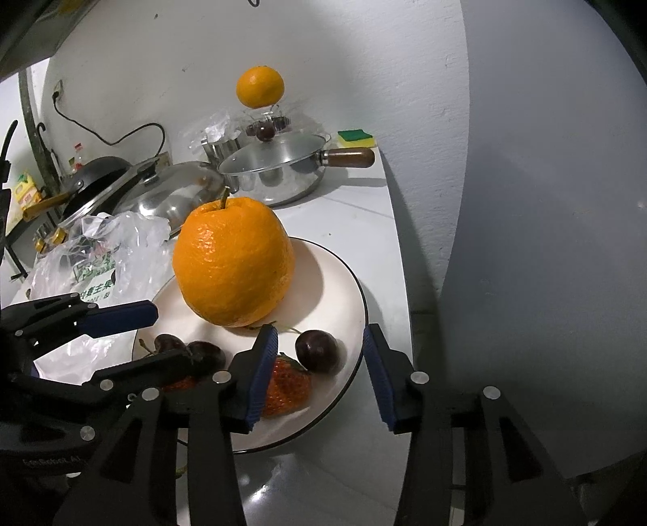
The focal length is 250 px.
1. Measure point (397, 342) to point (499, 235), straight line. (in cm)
Approx. 24.4 cm.
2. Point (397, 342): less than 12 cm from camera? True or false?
False.
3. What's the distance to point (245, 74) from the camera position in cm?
Approx. 35.7 cm.
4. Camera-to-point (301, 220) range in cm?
Approx. 30.8 cm.
